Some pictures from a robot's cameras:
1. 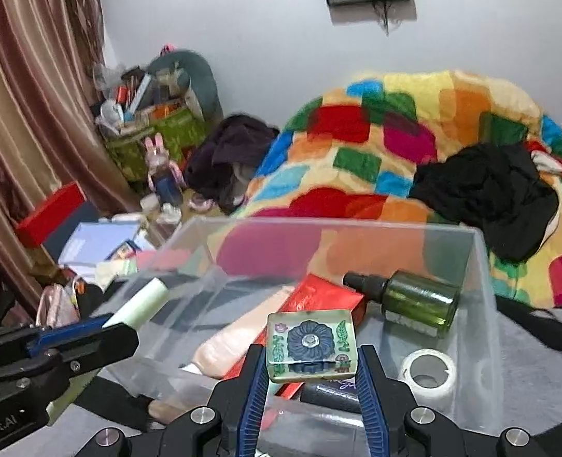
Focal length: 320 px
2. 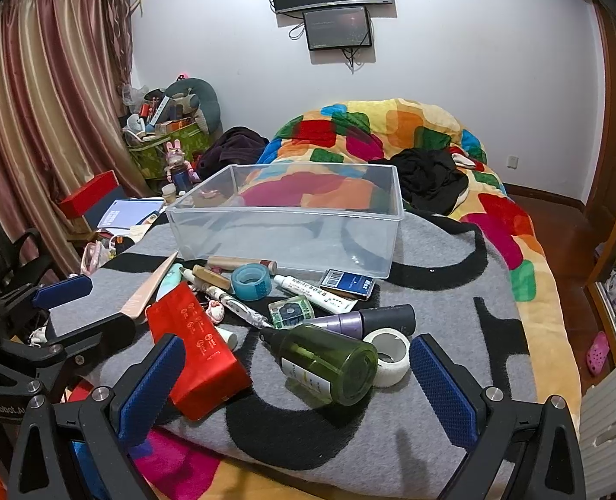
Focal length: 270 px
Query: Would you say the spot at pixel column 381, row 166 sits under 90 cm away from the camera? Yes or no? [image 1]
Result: Yes.
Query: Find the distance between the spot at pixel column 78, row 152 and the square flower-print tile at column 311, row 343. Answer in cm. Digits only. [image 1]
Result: 191.7
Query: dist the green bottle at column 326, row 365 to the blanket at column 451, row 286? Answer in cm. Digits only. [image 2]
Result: 17.8
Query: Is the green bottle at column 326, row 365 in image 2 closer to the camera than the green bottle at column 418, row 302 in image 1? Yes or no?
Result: Yes.
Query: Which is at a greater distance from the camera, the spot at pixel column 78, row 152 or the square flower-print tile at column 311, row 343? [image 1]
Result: spot at pixel column 78, row 152
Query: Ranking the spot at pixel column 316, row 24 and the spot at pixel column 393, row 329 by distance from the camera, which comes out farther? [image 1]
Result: spot at pixel column 316, row 24
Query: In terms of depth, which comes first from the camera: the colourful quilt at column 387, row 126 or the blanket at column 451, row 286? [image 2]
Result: blanket
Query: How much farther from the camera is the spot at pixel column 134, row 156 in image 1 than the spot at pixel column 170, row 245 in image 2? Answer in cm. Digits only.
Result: 138.2
